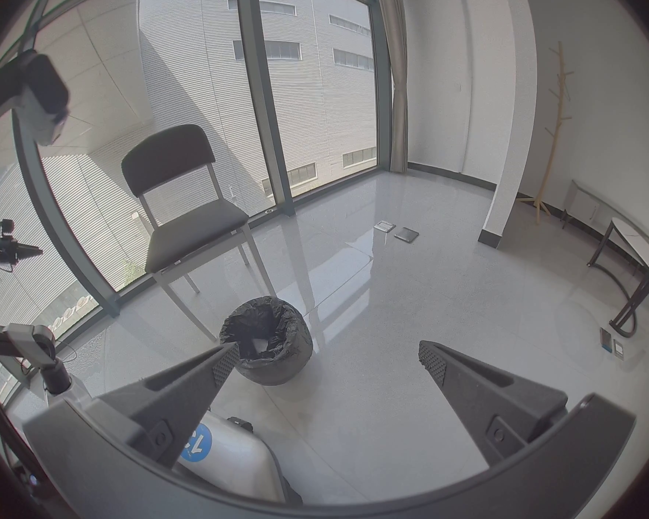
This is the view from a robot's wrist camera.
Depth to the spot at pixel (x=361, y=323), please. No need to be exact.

approx. 59 cm

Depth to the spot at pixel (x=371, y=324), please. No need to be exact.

approx. 58 cm

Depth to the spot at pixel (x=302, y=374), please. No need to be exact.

approx. 51 cm

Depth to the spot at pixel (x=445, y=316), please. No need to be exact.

approx. 57 cm

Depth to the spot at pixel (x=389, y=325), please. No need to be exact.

approx. 58 cm

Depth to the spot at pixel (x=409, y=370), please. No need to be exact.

approx. 49 cm

